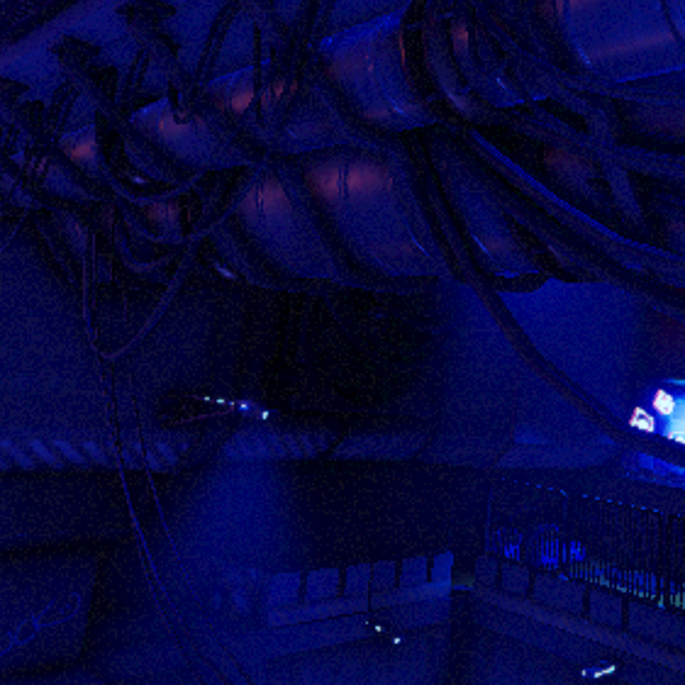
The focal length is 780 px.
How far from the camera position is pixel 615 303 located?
23.2m

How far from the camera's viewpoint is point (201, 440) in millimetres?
15279

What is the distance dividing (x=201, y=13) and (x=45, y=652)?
12134 mm

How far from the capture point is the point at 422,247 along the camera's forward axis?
677cm

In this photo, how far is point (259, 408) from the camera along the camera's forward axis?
12511 millimetres

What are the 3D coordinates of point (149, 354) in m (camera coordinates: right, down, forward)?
(-3.20, 0.06, 14.62)

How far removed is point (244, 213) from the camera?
8594mm

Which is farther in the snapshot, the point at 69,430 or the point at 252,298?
the point at 252,298

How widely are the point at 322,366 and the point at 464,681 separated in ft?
27.3

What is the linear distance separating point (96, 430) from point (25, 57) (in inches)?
291

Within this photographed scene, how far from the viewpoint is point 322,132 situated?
20.5ft

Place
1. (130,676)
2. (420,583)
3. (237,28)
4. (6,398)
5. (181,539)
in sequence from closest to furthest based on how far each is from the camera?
(237,28)
(6,398)
(130,676)
(181,539)
(420,583)

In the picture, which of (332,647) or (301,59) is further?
(332,647)

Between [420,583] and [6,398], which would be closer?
[6,398]

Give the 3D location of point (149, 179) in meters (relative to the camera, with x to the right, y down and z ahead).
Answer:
(-2.06, -1.86, 8.93)

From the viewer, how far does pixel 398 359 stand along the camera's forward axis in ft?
61.9

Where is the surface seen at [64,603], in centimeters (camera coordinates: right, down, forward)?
(-449, 419, 1533)

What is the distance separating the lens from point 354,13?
6018 mm

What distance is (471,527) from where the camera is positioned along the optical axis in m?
23.3

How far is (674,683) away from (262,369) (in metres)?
10.3

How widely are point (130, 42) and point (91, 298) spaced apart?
13.0 feet

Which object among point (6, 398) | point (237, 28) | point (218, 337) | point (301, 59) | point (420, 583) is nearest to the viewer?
point (301, 59)

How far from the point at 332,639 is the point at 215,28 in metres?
14.2
